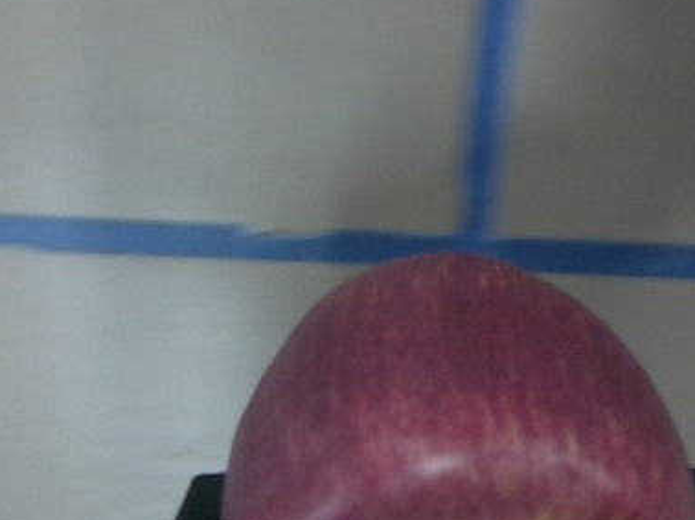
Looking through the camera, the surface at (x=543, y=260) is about 23.1 centimeters away.
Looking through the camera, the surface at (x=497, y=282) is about 14.5 centimeters away.
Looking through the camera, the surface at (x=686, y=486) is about 12.5 centimeters away.
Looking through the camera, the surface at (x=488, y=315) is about 13.7 centimeters away.
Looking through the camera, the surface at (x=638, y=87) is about 21.5 centimeters away.
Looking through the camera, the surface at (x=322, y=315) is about 14.8 centimeters away.
